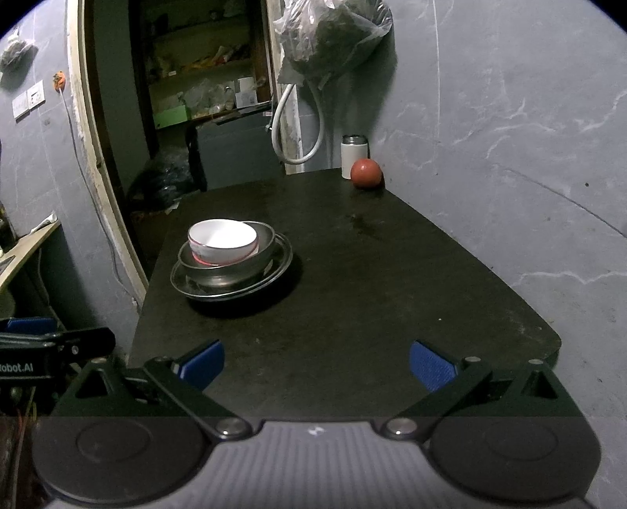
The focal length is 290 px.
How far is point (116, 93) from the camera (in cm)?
139.5
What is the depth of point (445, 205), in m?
0.448
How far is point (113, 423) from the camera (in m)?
0.045
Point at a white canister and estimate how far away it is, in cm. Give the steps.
Location: (354, 156)
Edge pixels: (340, 157), (369, 156)
Span in the image = √((369 - 340)² + (157 - 156)²) = 29 px
Actual span ≈ 7.0 cm
Distance = focal length · actual span / span in the image = 290 · 7.0 / 29 = 70.0 cm
